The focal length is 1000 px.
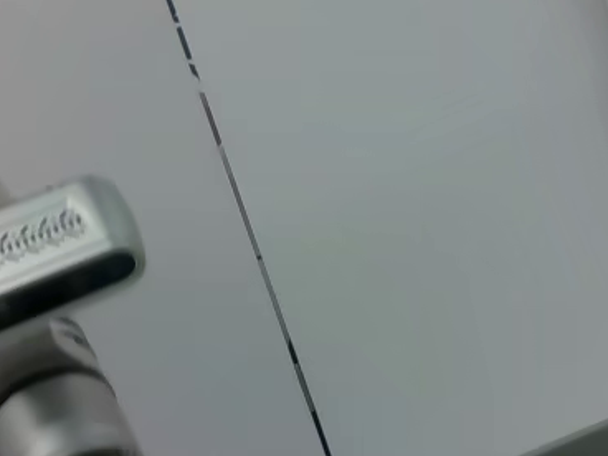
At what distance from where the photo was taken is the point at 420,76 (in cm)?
82.6

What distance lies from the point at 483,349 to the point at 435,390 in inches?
2.14

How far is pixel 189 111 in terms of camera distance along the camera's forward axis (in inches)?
31.77

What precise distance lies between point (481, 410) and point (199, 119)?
345 millimetres

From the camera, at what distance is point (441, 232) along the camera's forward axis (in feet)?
2.763

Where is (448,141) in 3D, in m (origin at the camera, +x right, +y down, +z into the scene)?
(0.120, -0.072, 0.835)

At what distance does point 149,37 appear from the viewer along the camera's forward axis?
31.46 inches

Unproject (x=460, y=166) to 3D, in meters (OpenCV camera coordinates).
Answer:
(0.131, -0.052, 0.838)

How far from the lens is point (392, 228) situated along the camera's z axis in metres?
0.837

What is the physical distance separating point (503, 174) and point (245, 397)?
0.286m

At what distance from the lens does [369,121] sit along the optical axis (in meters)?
0.825

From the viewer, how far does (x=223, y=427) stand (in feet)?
2.710

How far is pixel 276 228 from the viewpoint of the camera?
82.3 cm

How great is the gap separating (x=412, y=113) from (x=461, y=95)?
4.4 centimetres

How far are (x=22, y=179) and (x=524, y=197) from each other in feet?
1.350

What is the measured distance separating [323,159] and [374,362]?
177 millimetres

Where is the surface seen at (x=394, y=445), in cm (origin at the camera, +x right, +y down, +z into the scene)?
(7.7, 18.6, 85.1)

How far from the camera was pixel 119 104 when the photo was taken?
2.623ft
